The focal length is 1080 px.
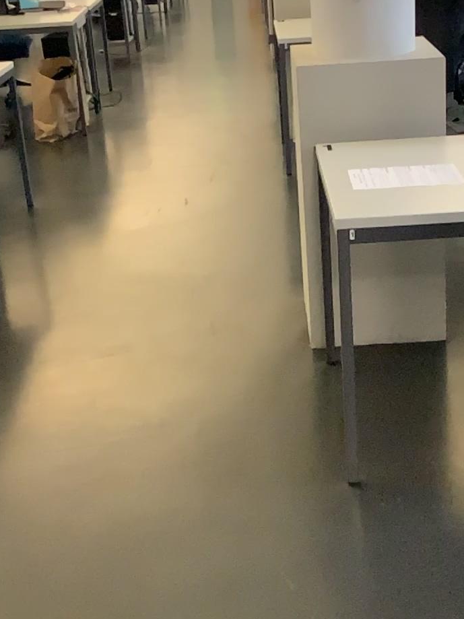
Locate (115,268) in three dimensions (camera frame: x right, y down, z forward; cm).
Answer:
(-48, -17, 453)

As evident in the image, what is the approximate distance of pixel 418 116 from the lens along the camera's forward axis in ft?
11.1

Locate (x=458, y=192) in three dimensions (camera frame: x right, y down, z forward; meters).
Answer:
(0.57, -0.30, 2.69)

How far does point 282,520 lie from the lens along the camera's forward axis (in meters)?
2.69

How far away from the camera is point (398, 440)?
302cm

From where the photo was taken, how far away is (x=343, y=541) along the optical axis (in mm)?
2586

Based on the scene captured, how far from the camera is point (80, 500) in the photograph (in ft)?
9.37

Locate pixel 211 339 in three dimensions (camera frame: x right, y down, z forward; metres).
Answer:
(-0.07, 0.10, 3.79)

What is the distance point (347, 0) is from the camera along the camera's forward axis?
3348 mm

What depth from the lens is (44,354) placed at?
149 inches

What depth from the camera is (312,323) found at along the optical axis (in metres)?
3.67

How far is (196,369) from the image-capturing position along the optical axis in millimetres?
3568
